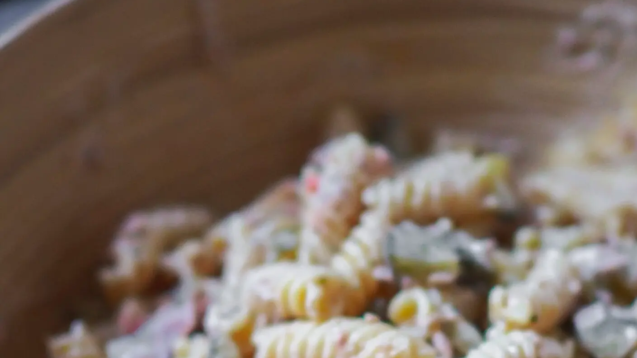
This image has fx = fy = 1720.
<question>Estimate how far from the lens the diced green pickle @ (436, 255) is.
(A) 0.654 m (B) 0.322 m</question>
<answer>B</answer>
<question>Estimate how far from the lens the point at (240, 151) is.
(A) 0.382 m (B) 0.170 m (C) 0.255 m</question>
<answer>A</answer>
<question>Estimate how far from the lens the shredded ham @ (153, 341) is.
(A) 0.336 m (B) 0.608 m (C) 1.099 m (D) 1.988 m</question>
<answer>A</answer>
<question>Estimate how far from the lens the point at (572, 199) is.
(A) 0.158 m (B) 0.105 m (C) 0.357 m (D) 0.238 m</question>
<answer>C</answer>
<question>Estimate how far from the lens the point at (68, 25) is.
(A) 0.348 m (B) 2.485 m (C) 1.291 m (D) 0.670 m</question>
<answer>A</answer>
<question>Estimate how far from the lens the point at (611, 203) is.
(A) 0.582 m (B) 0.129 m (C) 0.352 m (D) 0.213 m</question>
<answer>C</answer>
